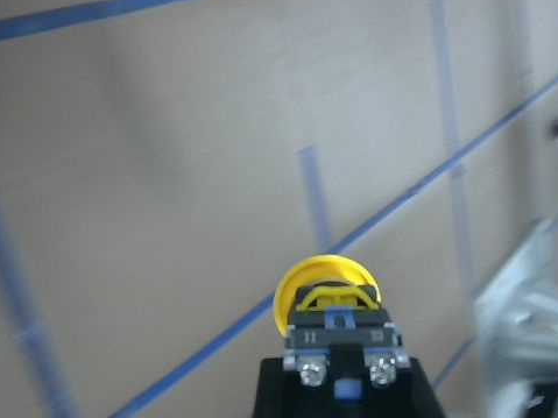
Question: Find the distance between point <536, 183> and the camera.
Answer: 85.6 cm

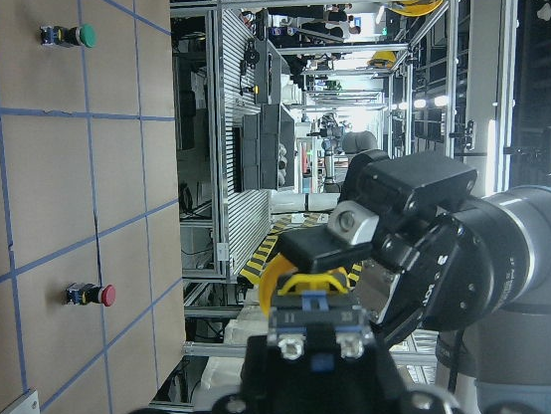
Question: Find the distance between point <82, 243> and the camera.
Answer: 87.7 cm

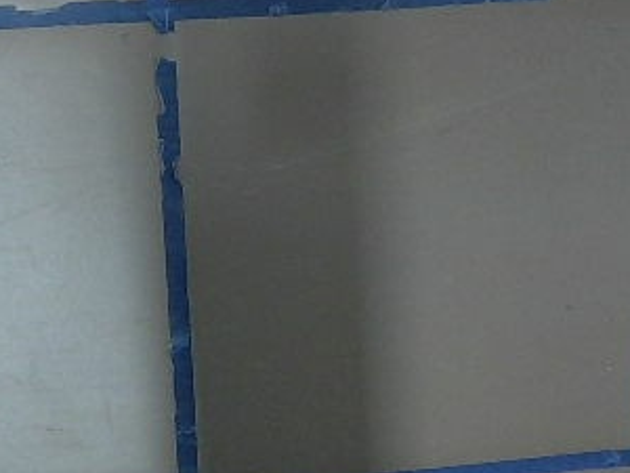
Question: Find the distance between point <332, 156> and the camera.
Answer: 45.7 cm

